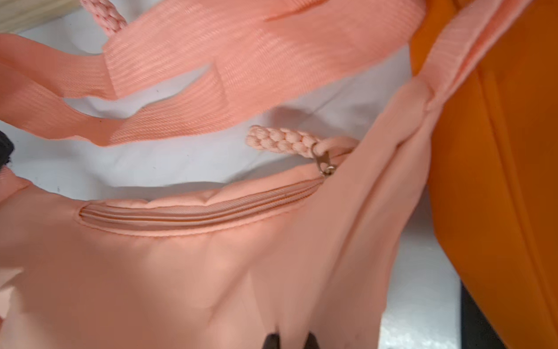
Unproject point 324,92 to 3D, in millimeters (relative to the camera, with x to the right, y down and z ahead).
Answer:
(25, -42, 162)

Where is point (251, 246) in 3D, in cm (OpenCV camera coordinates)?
(-1.5, 3.7, 16.4)

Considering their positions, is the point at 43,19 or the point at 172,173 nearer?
the point at 172,173

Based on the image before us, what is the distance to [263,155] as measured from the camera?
179 mm

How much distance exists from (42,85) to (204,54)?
13.1 cm

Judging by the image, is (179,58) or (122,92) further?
(122,92)

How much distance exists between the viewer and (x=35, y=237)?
20.6 centimetres

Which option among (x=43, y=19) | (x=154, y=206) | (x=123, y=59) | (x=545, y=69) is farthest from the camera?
(x=43, y=19)

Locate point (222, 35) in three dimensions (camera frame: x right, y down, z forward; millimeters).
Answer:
(-27, -63, 147)

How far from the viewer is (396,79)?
5.77 inches

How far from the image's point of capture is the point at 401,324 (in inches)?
6.01

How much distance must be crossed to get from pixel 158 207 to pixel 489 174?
0.603ft

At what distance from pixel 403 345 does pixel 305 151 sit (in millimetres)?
109

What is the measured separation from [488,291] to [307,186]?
0.297 feet

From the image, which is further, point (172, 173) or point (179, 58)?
point (172, 173)

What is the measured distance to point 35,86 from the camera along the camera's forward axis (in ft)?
0.678

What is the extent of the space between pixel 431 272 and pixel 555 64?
0.312 feet

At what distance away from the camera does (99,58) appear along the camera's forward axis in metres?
0.197

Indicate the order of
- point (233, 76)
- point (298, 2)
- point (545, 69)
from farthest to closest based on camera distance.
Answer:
point (233, 76) > point (298, 2) > point (545, 69)

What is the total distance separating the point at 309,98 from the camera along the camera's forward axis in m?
0.166

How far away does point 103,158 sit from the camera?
0.247 metres

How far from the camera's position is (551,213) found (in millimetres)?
106

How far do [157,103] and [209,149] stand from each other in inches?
1.70
